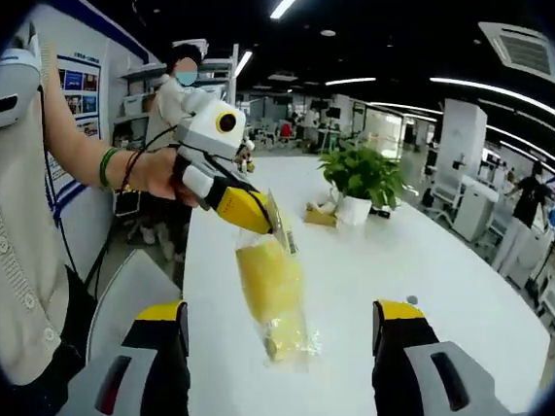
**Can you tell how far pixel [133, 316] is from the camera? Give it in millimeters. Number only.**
284

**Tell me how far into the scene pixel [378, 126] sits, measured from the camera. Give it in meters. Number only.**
5.179

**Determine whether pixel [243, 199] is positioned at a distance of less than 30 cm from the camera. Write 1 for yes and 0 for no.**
1

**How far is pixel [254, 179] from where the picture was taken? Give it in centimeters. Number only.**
130.9

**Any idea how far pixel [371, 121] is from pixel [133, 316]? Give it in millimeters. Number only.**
6442

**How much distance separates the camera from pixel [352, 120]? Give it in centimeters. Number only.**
551.1

